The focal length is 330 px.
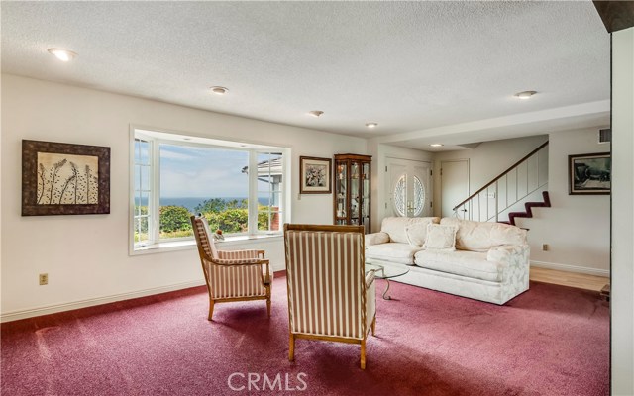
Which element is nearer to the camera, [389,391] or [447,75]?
[389,391]

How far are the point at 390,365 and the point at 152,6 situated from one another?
2.81 meters

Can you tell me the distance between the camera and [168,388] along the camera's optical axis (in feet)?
6.79

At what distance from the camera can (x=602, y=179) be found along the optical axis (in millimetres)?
4832

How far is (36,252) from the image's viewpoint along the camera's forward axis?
126 inches

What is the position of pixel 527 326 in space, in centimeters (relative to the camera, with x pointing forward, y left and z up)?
(307, -198, -120)

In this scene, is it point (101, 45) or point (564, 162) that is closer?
point (101, 45)

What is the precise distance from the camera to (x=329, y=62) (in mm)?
2746

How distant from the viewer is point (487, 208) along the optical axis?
6.98 m

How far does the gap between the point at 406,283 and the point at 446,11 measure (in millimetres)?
3379

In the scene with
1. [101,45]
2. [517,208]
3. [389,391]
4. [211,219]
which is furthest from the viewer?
[517,208]

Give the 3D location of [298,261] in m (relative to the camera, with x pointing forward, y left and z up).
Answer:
(2.33, 0.13, -0.45)

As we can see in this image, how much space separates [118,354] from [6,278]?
5.14 feet

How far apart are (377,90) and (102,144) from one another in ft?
9.95

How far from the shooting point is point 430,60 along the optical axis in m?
2.70

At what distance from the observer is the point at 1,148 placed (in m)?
3.00

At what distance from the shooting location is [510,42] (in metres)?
2.38

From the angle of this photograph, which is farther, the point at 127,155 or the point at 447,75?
the point at 127,155

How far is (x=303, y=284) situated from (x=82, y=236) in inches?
103

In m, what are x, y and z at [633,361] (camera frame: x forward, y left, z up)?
(1.71, -1.66, -0.86)

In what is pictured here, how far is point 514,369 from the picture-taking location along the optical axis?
7.53 feet

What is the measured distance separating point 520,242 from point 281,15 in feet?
12.9

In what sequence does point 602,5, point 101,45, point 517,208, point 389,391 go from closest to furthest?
point 602,5 < point 389,391 < point 101,45 < point 517,208
